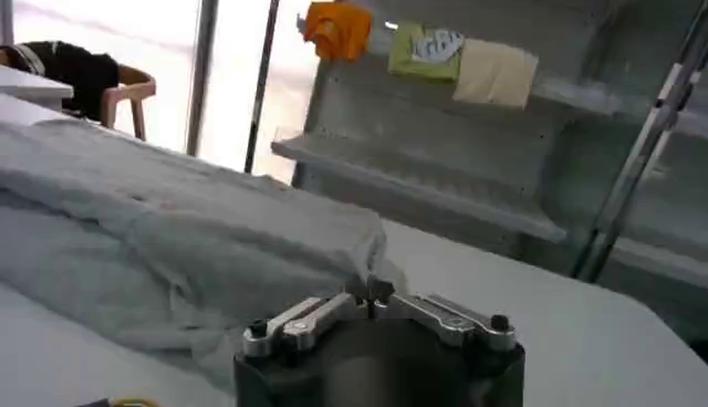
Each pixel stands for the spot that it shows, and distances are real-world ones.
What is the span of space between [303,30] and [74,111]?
4.243ft

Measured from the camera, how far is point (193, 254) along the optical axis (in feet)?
1.008

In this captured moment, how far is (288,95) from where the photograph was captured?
5.453 feet

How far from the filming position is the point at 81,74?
1.605m

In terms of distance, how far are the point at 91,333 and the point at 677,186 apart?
1.611 metres

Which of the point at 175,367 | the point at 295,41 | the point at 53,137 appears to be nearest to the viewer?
the point at 175,367

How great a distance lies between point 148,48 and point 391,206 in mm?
1481

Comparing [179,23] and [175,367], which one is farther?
[179,23]

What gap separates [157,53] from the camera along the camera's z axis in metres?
1.823

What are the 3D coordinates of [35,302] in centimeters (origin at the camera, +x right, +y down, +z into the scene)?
(-20.9, 5.9, 23.5)

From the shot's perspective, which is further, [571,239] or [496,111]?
[496,111]

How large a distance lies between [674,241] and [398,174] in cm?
97.2

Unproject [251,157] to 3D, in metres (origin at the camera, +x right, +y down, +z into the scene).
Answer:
(-0.309, -0.153, 1.060)

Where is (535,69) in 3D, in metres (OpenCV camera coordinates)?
(0.451, -0.359, 0.924)

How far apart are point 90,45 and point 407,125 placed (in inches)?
69.61

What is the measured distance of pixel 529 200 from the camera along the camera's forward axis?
1244 mm

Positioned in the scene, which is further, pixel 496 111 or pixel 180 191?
pixel 496 111

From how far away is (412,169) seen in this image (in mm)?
1214

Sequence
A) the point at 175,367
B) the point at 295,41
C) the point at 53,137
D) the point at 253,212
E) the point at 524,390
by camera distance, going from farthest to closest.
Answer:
1. the point at 295,41
2. the point at 53,137
3. the point at 253,212
4. the point at 524,390
5. the point at 175,367

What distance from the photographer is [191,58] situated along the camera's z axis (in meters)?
1.761

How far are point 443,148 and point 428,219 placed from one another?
0.273 m

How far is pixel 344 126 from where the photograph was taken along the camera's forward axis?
4.702ft

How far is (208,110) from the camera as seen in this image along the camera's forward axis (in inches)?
70.98
